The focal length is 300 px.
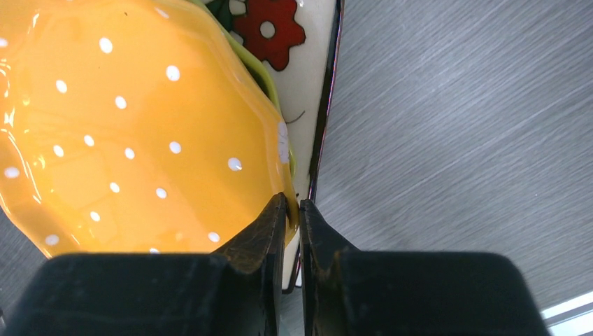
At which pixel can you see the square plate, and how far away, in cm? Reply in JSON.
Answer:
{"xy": [301, 84], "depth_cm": 17.0}

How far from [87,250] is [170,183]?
0.302ft

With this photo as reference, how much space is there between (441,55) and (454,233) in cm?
13.1

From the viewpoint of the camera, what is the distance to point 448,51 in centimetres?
18.2

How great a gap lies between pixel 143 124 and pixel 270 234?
112 mm

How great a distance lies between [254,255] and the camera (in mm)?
78

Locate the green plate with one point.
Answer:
(269, 77)

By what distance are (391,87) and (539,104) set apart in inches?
3.62

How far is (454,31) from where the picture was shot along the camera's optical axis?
177 mm

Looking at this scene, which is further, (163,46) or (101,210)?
(101,210)

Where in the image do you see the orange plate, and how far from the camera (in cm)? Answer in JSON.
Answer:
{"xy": [126, 126], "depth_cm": 16.7}

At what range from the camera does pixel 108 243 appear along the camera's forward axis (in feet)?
0.674

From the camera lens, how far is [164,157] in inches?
6.64

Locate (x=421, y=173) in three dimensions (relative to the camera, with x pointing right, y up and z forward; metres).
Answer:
(0.088, -0.004, 0.215)

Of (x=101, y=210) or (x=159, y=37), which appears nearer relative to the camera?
(x=159, y=37)

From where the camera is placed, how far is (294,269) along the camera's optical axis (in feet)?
0.743

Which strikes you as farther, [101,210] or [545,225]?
[545,225]

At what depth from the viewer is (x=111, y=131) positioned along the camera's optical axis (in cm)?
17.0

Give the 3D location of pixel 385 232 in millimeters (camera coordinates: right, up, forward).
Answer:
(69, -49, 237)

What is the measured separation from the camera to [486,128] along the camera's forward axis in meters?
0.196
